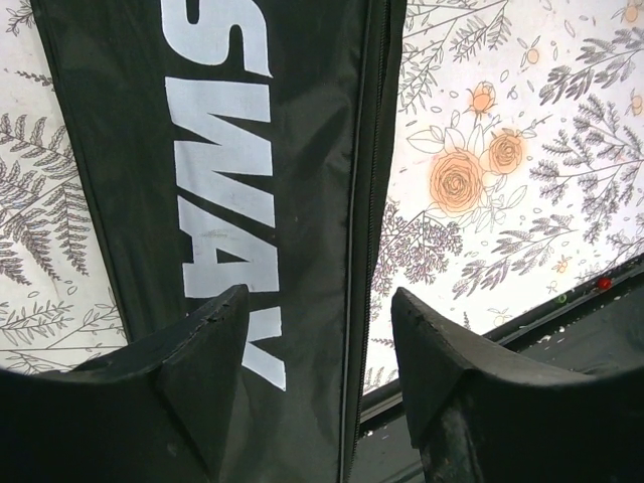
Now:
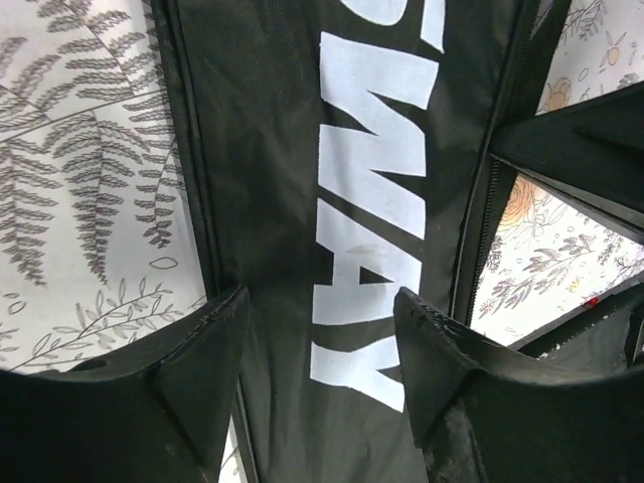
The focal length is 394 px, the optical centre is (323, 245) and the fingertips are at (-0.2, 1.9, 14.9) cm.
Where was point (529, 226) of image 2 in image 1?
[486, 211]
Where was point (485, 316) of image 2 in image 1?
[461, 297]
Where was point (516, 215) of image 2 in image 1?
[468, 202]
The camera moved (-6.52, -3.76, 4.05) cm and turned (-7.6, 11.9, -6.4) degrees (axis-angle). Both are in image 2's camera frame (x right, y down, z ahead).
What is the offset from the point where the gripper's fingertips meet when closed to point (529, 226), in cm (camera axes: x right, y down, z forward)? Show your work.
In image 1: (486, 211)
Lens distortion: small
With the camera's turn undone = (486, 211) rotated by (7.6, -11.9, 6.4) degrees = (404, 174)
Parallax in x = 404 - 529 = -125 px
Pixels from centre = 404 - 323 = 81 px
Depth = (focal length * move right - pixels from centre * move ahead) / parallax = (394 * (-6.52) - 81 * 4.05) / (-125) = (-2568.88 - 328.05) / (-125) = -2896.93 / (-125) = 23.2 cm
Right of the camera: about 12.3 cm
Down from the camera: about -1.1 cm
From the fingertips = (right, down, depth) - fingertips = (12.3, -1.1, 23.2) - (-0.2, 1.9, 14.9) = (12.5, -3.0, 8.3) cm
Would closing now pinch that exact spot? no
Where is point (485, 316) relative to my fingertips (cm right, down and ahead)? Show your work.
In image 1: (461, 297)
Lens distortion: small
With the camera's turn undone = (461, 297) rotated by (7.6, -11.9, 6.4) degrees = (370, 253)
Parallax in x = 370 - 485 = -115 px
Pixels from centre = 370 - 323 = 47 px
Depth = (focal length * move right - pixels from centre * move ahead) / parallax = (394 * (-6.52) - 47 * 4.05) / (-115) = (-2568.88 - 190.35) / (-115) = -2759.23 / (-115) = 24.0 cm
Right of the camera: about 10.0 cm
Down from the camera: about 4.4 cm
From the fingertips = (right, down, depth) - fingertips = (10.0, 4.4, 24.0) - (-0.2, 1.9, 14.9) = (10.2, 2.5, 9.1) cm
Would closing now pinch that exact spot? no
